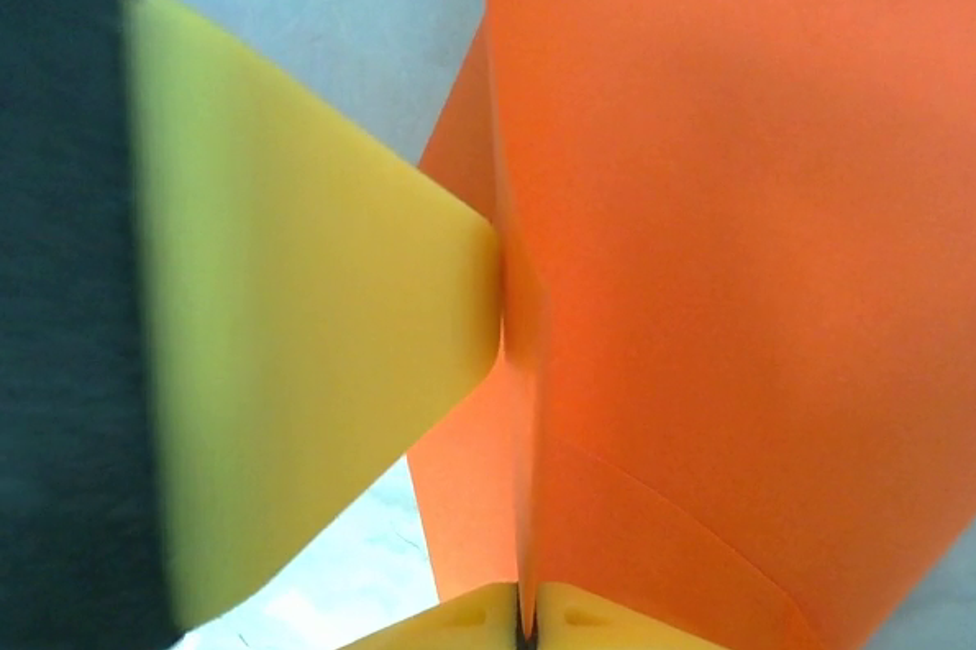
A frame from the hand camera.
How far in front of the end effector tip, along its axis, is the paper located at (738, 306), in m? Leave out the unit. 0.014
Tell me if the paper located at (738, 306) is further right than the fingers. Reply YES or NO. YES
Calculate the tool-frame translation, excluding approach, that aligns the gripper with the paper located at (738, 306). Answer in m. 0.028 to the right / 0.042 up
